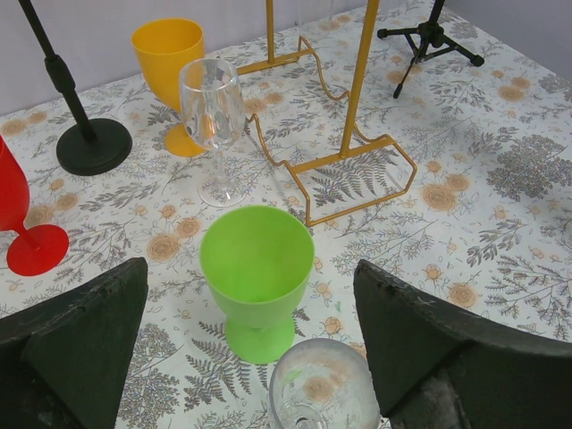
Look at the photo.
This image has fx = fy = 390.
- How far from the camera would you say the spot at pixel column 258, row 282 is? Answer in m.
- Roughly 0.35 m.
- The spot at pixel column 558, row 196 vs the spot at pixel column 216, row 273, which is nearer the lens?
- The spot at pixel column 216, row 273.
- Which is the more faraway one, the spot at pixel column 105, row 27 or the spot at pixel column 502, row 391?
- The spot at pixel column 105, row 27.
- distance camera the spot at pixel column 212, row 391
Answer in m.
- Roughly 0.37 m.
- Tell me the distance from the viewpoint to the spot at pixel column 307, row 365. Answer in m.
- Roughly 0.38 m.
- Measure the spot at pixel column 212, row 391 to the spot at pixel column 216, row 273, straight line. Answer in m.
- Roughly 0.15 m.
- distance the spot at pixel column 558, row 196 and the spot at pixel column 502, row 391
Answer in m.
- Roughly 0.58 m.
